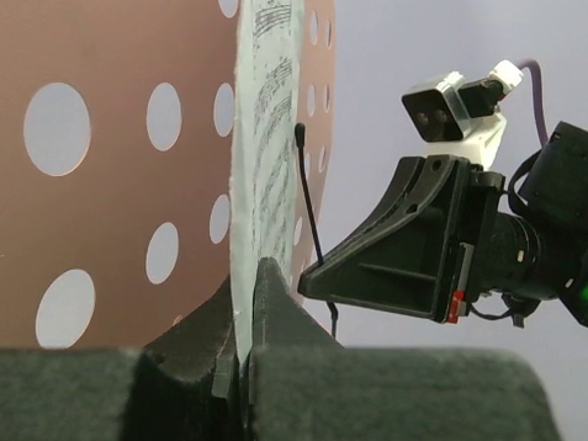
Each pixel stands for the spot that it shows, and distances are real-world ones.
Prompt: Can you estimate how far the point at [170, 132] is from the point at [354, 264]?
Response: ~6.4 inches.

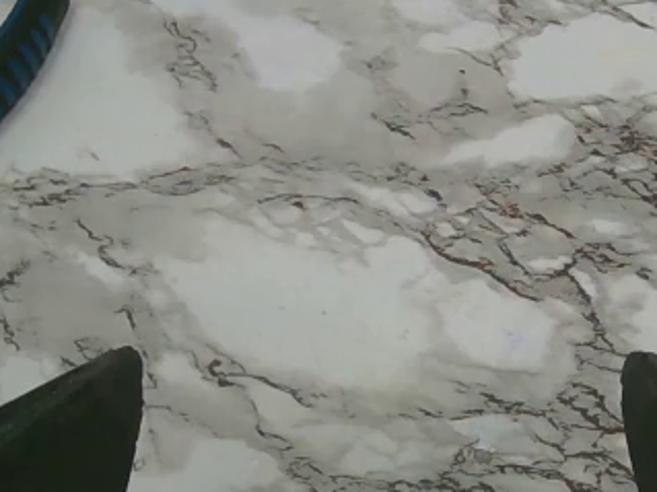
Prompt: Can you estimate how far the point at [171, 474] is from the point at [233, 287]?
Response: ~2.2 inches.

